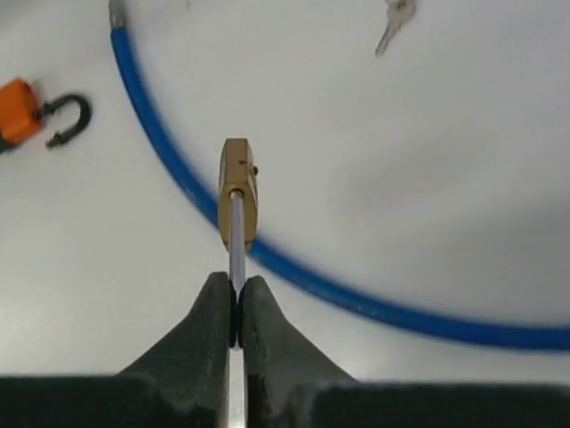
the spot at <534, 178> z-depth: 27 centimeters
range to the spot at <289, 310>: 30 centimeters
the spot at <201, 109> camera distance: 34 centimeters
